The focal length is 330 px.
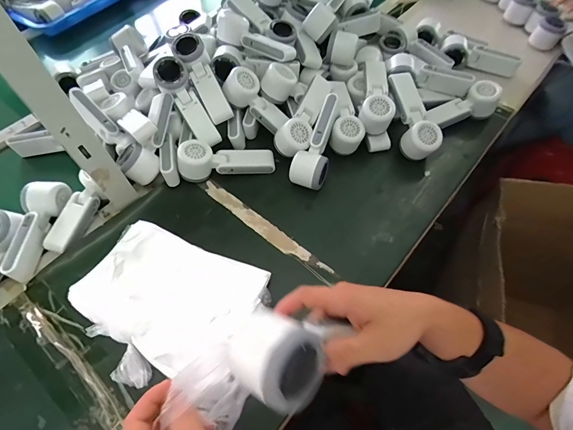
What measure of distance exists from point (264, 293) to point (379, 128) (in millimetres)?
371

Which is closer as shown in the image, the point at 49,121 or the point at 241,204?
the point at 49,121

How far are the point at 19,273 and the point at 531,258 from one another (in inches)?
50.15

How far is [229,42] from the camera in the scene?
651 mm

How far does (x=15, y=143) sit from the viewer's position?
629 mm

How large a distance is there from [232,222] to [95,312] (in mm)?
231

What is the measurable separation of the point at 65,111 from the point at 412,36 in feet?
2.329

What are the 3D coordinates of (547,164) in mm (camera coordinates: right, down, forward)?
(793, -152, 1002)

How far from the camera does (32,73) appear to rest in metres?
0.364

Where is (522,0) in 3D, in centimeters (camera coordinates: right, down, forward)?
(57.1, -52.0, 80.2)

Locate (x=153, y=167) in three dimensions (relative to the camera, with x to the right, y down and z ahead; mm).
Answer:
(-232, -82, 580)

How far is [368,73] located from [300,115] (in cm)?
16.3

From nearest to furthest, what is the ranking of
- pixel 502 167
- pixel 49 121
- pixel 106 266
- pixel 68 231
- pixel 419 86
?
pixel 49 121 < pixel 106 266 < pixel 68 231 < pixel 419 86 < pixel 502 167

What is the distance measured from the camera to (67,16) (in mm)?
879

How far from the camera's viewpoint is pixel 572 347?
114.3 cm

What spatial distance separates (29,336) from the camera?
0.464 meters

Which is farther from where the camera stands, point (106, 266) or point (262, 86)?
point (262, 86)

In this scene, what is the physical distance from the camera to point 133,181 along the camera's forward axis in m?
0.576

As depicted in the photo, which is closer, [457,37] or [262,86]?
[262,86]

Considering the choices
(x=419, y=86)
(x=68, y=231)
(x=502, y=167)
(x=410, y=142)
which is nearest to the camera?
(x=68, y=231)

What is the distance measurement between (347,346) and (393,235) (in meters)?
0.284

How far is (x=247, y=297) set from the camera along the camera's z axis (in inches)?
17.17

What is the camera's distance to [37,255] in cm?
52.0
